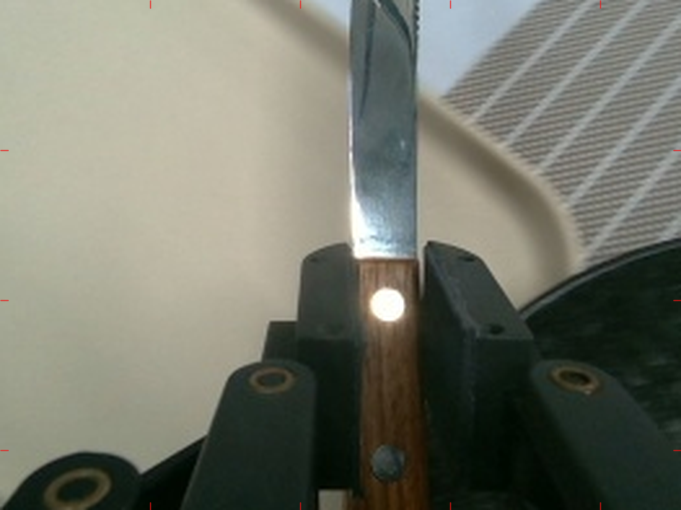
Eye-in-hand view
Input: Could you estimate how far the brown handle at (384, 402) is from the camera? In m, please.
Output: Roughly 0.087 m.
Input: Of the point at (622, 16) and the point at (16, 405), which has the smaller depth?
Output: The point at (16, 405).
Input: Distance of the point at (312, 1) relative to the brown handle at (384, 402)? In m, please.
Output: Roughly 0.140 m.
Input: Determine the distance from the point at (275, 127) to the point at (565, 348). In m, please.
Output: Roughly 0.106 m.
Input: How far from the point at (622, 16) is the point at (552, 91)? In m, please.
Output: Roughly 0.037 m.
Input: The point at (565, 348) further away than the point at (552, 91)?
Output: No.
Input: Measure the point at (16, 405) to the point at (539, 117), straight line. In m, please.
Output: Roughly 0.174 m.
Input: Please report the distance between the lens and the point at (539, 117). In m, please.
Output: Roughly 0.172 m.
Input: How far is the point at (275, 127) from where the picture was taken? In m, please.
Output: Roughly 0.177 m.
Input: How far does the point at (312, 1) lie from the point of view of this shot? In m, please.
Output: Roughly 0.180 m.
